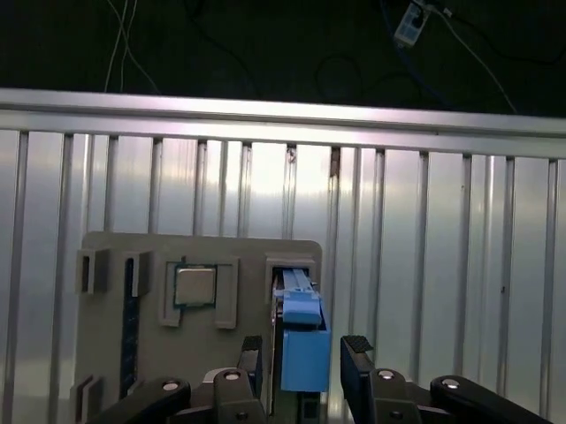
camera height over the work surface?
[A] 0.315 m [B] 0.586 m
A
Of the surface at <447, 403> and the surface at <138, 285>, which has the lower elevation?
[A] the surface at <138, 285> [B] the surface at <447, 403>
A
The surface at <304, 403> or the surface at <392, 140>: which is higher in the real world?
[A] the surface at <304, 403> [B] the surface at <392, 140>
A
